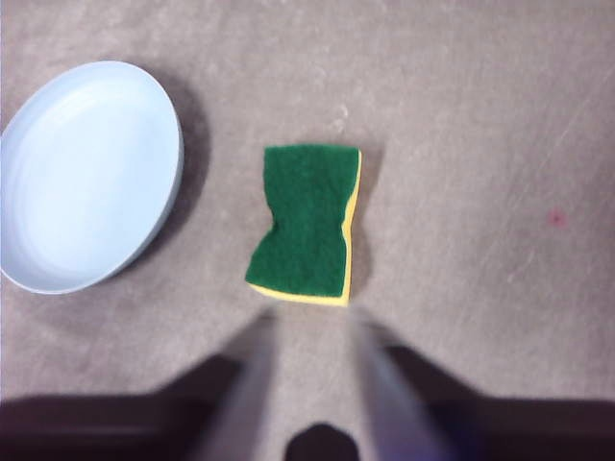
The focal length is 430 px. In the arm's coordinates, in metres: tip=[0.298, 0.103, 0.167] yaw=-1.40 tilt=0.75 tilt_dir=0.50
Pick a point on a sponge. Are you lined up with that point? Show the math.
Sponge: pixel (300, 263)
Going straight down, the gripper lands at: (382, 347)
Error right in the picture ≈ -0.044 m
Error up in the picture ≈ 0.049 m
Picture right, in the arm's axes = (cos(yaw), sin(yaw)) = (cos(-1.40), sin(-1.40)) = (0.170, -0.985)
Picture up, in the arm's axes = (-sin(yaw), cos(yaw)) = (0.985, 0.170)
Move = error right × picture right + error up × picture up = -0.044 × (0.170, -0.985) + 0.049 × (0.985, 0.170) = (0.041, 0.052) m
New position = tip + move = (0.298, 0.103) + (0.041, 0.052) = (0.339, 0.155) m
Length of the move = √(0.041² + 0.052²) = 0.066 m
Lined up (within 0.02 m)? 0.066 ≥ 0.02, so no
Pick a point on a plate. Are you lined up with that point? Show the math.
Plate: pixel (92, 149)
Going straight down, the gripper lands at: (382, 347)
Error right in the picture ≈ -0.249 m
Error up in the picture ≈ 0.173 m
Picture right, in the arm's axes = (cos(yaw), sin(yaw)) = (cos(-1.40), sin(-1.40)) = (0.170, -0.985)
Picture up, in the arm's axes = (-sin(yaw), cos(yaw)) = (0.985, 0.170)
Move = error right × picture right + error up × picture up = -0.249 × (0.170, -0.985) + 0.173 × (0.985, 0.170) = (0.128, 0.275) m
New position = tip + move = (0.298, 0.103) + (0.128, 0.275) = (0.426, 0.378) m
Length of the move = √(0.128² + 0.275²) = 0.303 m
Lined up (within 0.02 m)? 0.303 ≥ 0.02, so no
